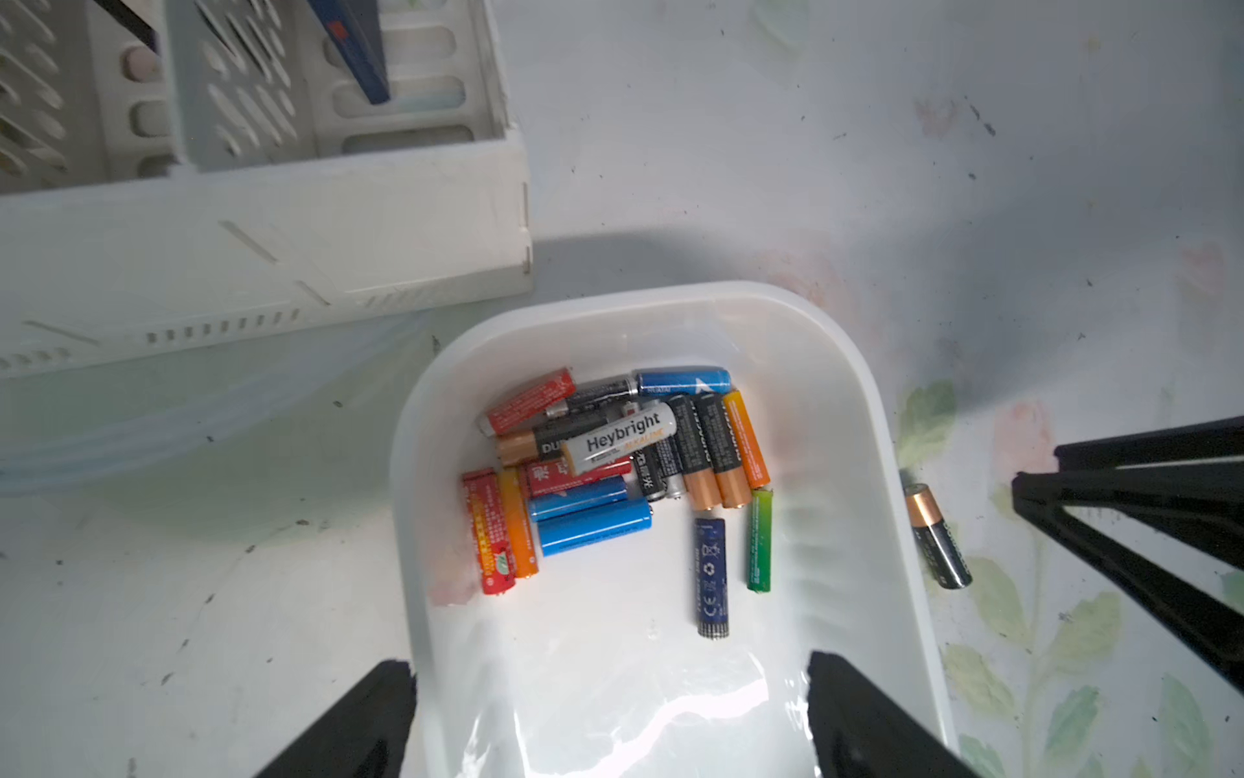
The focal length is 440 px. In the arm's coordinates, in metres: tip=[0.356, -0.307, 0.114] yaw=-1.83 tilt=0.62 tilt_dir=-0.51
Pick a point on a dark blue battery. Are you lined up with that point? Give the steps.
Dark blue battery: pixel (710, 576)
Spot straight below the gripper: (572, 565)
Offset right in the image: about 0.060 m
Offset up in the image: about -0.005 m
Image right, in the arm's axes = (cos(yaw), sin(yaw)) = (cos(-1.83), sin(-1.83)) = (-0.256, -0.967)
Image up, in the arm's axes = (-sin(yaw), cos(yaw)) = (0.967, -0.256)
Move = offset right * image right + offset up * image up = 0.060 * (-0.256, -0.967) + (-0.005) * (0.967, -0.256) = (-0.020, -0.057) m
New position = tip + move = (0.356, -0.307) + (-0.020, -0.057) = (0.336, -0.364) m
Length of the move = sqrt((-0.020)^2 + (-0.057)^2) = 0.060 m
Lined up (within 0.02 m)? 0.060 >= 0.02, so no
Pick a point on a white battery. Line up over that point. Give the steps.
White battery: pixel (619, 434)
Spot straight below the gripper: (572, 565)
Offset right in the image: about 0.017 m
Offset up in the image: about 0.052 m
Image right, in the arm's axes = (cos(yaw), sin(yaw)) = (cos(-1.83), sin(-1.83)) = (-0.256, -0.967)
Image up, in the arm's axes = (-sin(yaw), cos(yaw)) = (0.967, -0.256)
Move = offset right * image right + offset up * image up = 0.017 * (-0.256, -0.967) + 0.052 * (0.967, -0.256) = (0.046, -0.030) m
New position = tip + move = (0.356, -0.307) + (0.046, -0.030) = (0.402, -0.337) m
Length of the move = sqrt(0.046^2 + (-0.030)^2) = 0.055 m
Lined up already (within 0.02 m)? 0.055 >= 0.02, so no
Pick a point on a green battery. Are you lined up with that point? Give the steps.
Green battery: pixel (759, 538)
Spot straight below the gripper: (572, 565)
Offset right in the image: about 0.084 m
Offset up in the image: about 0.010 m
Image right, in the arm's axes = (cos(yaw), sin(yaw)) = (cos(-1.83), sin(-1.83)) = (-0.256, -0.967)
Image up, in the arm's axes = (-sin(yaw), cos(yaw)) = (0.967, -0.256)
Move = offset right * image right + offset up * image up = 0.084 * (-0.256, -0.967) + 0.010 * (0.967, -0.256) = (-0.012, -0.084) m
New position = tip + move = (0.356, -0.307) + (-0.012, -0.084) = (0.344, -0.391) m
Length of the move = sqrt((-0.012)^2 + (-0.084)^2) = 0.085 m
Lined up (within 0.02 m)? 0.085 >= 0.02, so no
